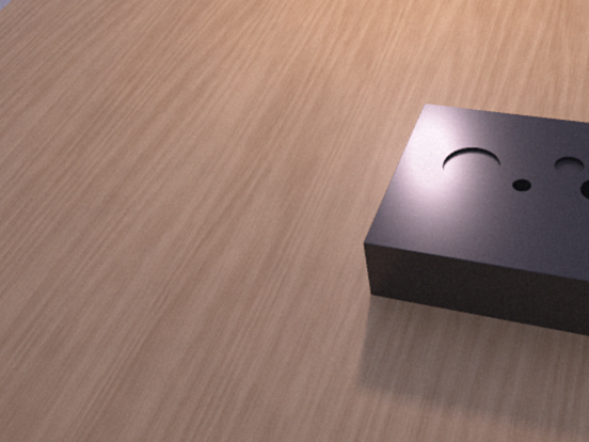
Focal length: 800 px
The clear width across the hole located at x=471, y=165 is 5.0 centimetres.
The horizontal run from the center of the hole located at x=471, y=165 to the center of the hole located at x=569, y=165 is 8.2 centimetres.
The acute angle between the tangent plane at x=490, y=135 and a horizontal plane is 0 deg.
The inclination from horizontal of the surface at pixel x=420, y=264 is 90 deg.
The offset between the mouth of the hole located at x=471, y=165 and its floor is 0.4 centimetres.
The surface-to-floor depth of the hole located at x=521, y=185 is 1.1 centimetres.
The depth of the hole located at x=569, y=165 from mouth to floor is 0.4 centimetres.
